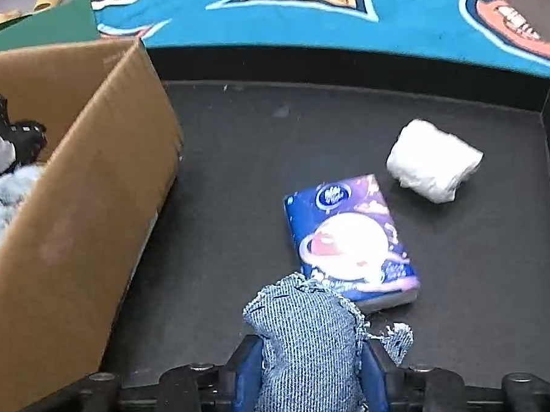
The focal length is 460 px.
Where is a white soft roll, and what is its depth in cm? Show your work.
Pixel: (434, 167)
Edges: (394, 143), (465, 181)
Span in the image = sqrt((465 - 394)^2 + (181 - 143)^2) = 81 px
Physical span ≈ 4.4 cm
Distance from the camera = focal length * physical span / span in the image = 460 * 4.4 / 81 = 25.0 cm
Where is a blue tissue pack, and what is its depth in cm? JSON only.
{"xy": [350, 240], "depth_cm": 21.6}
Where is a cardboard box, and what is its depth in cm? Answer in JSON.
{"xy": [56, 225], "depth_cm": 15.4}
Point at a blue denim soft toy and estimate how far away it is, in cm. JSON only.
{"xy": [307, 359], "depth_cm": 12.7}
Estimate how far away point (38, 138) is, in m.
0.208
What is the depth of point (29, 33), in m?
0.454
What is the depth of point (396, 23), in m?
0.386
